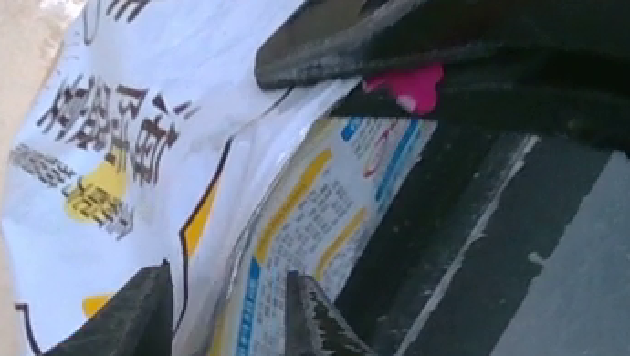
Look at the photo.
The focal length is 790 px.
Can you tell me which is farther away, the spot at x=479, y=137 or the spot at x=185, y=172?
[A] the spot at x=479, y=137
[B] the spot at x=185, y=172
[A] the spot at x=479, y=137
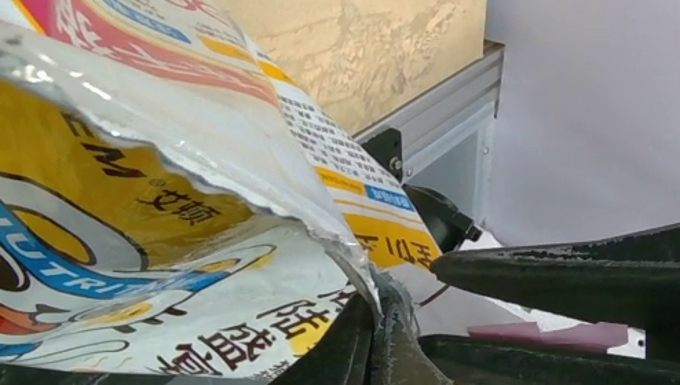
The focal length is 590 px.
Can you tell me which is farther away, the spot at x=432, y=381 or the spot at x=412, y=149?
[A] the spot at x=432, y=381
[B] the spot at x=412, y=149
[B] the spot at x=412, y=149
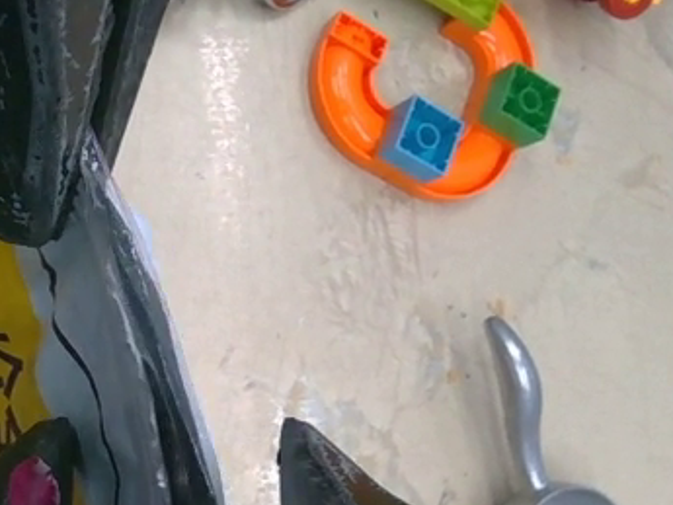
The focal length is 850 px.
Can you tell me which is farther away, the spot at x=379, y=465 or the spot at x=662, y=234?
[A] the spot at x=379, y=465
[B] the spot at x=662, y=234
[B] the spot at x=662, y=234
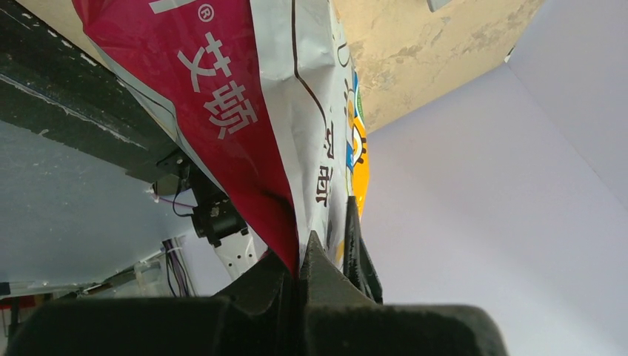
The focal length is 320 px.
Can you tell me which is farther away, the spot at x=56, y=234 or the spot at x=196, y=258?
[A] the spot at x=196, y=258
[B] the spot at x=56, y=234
[A] the spot at x=196, y=258
